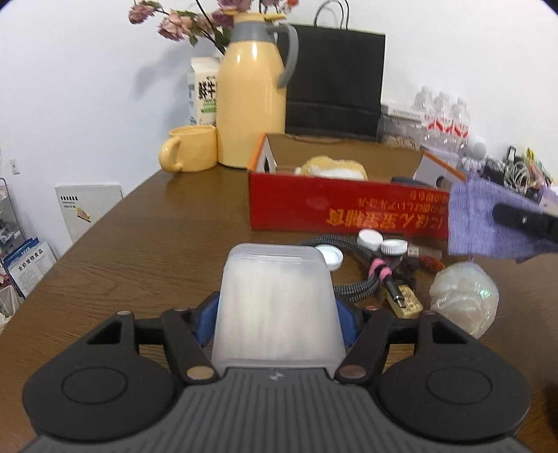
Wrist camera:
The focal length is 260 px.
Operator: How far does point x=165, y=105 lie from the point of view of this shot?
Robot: ~66.7 centimetres.
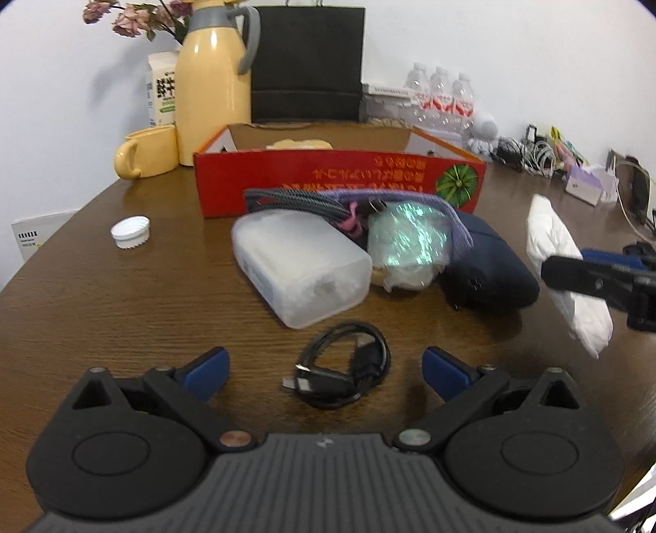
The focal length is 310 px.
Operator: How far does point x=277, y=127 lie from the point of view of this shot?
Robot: ~45.6 centimetres.
